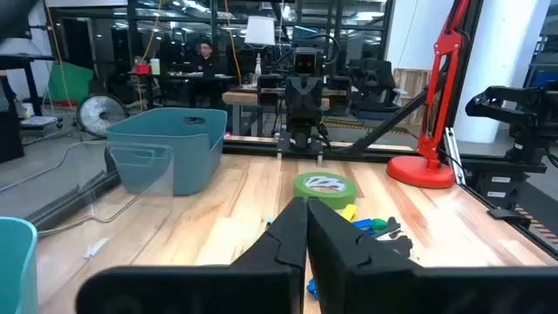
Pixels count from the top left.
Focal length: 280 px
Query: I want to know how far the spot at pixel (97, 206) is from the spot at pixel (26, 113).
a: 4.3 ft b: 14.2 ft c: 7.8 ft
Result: b
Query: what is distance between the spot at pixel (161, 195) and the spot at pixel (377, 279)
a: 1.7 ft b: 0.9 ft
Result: a
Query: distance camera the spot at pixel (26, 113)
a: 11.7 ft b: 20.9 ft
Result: a
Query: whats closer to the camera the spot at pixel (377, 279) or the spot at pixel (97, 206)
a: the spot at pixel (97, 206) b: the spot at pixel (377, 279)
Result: b
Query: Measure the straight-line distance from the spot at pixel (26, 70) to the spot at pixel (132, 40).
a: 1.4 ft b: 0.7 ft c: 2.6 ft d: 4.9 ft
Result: d
